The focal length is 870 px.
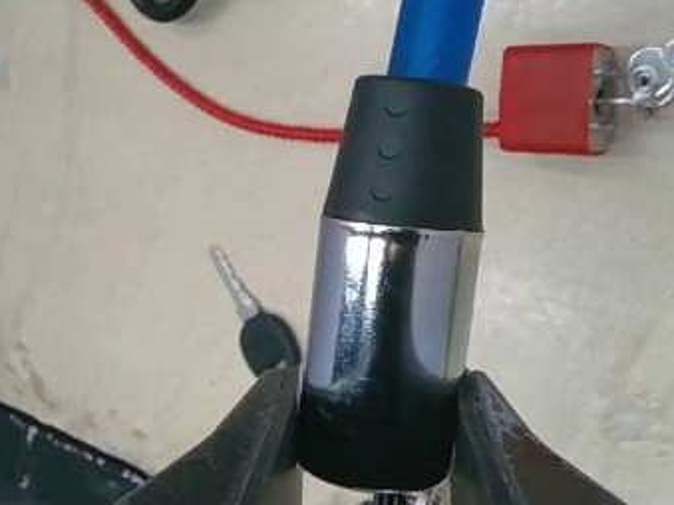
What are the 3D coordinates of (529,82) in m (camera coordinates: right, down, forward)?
(0.059, -0.052, 0.261)

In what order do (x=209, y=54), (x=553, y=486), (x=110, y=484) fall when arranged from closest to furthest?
(x=553, y=486) → (x=209, y=54) → (x=110, y=484)

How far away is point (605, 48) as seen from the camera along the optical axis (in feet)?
0.830

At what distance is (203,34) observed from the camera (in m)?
0.352

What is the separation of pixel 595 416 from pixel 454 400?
18.0 centimetres

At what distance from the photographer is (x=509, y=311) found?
0.987 feet

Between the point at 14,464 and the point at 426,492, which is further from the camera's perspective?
the point at 14,464

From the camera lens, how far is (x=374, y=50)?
12.19 inches

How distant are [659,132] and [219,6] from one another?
0.586 feet

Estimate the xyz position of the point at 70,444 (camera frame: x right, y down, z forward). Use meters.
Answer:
(-0.136, 0.099, 0.454)

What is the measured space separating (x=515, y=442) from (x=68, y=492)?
1.329 feet

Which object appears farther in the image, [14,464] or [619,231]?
[14,464]

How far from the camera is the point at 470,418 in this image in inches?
4.52

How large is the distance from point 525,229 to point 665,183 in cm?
4.9

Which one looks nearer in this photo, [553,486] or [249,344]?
[553,486]

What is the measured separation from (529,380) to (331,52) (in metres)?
0.139

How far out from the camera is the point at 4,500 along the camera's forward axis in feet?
1.625

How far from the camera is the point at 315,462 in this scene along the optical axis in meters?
0.126

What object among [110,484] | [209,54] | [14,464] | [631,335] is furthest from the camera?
[14,464]

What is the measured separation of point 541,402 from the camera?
30.1 centimetres

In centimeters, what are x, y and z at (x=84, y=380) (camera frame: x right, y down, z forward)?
(-12.5, 6.4, 44.1)

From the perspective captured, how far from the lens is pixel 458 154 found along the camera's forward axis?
0.124m

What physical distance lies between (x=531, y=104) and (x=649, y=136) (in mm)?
38
